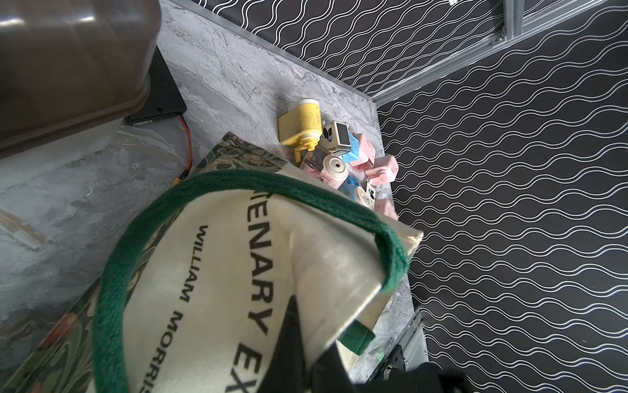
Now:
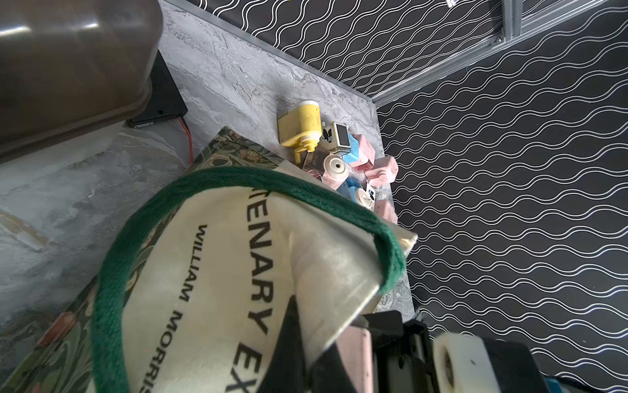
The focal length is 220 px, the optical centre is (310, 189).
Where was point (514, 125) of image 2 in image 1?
[514, 124]
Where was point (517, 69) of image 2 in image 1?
[518, 68]
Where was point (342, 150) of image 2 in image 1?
[342, 149]
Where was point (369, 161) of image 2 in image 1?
[369, 160]
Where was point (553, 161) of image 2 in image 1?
[554, 160]
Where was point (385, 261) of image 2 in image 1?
[386, 260]
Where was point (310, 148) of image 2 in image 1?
[310, 147]
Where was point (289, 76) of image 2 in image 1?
[289, 75]
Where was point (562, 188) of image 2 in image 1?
[562, 188]
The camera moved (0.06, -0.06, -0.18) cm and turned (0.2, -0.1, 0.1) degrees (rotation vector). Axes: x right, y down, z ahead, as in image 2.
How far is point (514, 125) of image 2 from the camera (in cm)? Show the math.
Match in image 1: (514, 124)
Lens distortion: small
With the camera's turn undone = (514, 124) rotated by (-0.2, 0.1, -0.1) degrees = (514, 124)
Shift in y = 124 − 125 = -1 px, too small to triangulate
Estimated depth ≈ 61.5 cm
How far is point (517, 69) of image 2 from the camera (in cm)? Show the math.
Match in image 1: (518, 68)
Lens distortion: small, but non-square pixels can throw off triangulation
Estimated depth ≈ 60.8 cm
